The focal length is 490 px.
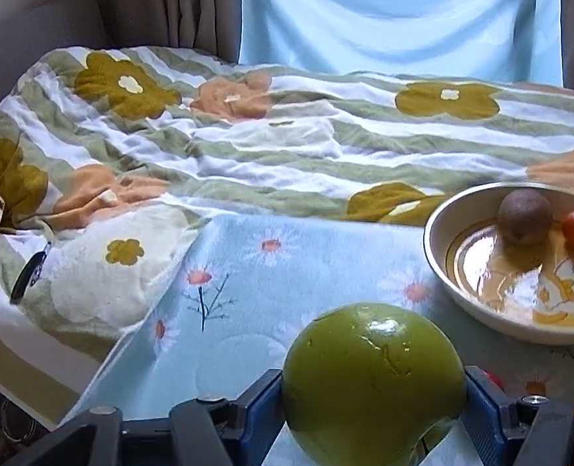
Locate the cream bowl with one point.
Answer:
[540, 322]

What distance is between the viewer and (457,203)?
418mm

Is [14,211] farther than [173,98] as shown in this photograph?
No

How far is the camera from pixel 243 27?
1.704 meters

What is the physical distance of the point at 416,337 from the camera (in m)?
0.118

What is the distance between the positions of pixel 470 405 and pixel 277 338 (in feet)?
0.827

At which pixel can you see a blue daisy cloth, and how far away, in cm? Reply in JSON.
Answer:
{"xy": [250, 299], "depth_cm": 39.8}

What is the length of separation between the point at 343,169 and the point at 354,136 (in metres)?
0.134

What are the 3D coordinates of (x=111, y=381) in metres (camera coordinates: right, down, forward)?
(-0.119, 0.094, 0.301)

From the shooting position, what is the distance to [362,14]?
155.2 cm

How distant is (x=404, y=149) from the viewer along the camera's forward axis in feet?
3.237

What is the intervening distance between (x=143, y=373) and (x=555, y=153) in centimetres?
91.4

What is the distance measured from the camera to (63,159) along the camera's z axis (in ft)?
3.376

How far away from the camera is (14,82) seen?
1.214 metres

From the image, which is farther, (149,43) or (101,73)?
(149,43)

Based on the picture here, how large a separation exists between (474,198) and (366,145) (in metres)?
0.617

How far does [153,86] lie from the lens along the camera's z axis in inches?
53.05

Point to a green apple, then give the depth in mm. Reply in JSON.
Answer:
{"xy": [373, 391], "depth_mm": 112}

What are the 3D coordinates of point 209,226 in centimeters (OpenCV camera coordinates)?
(-7.7, -0.7, 48.6)

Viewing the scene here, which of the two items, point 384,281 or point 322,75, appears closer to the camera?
point 384,281

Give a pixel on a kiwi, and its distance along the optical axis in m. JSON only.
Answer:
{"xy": [525, 217], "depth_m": 0.380}

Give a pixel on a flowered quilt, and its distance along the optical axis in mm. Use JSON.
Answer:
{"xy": [316, 141], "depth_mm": 1060}
